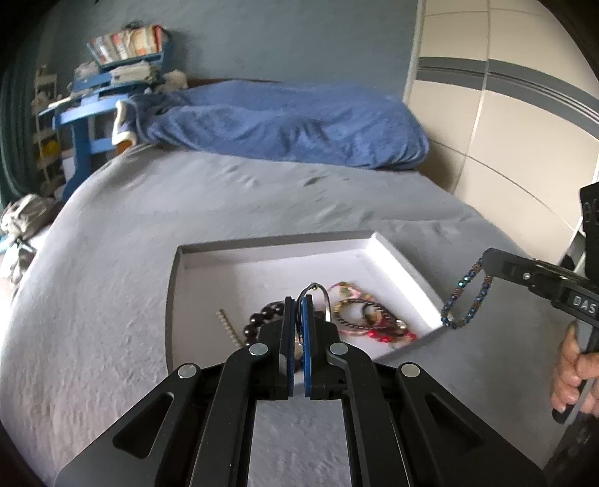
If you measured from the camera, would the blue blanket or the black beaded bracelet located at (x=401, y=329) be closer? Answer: the black beaded bracelet
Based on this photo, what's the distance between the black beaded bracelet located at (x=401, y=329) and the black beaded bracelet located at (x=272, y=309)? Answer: about 15.1 centimetres
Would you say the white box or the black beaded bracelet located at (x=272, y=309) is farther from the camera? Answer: the white box
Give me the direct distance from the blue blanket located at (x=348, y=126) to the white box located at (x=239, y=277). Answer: about 88.1 centimetres
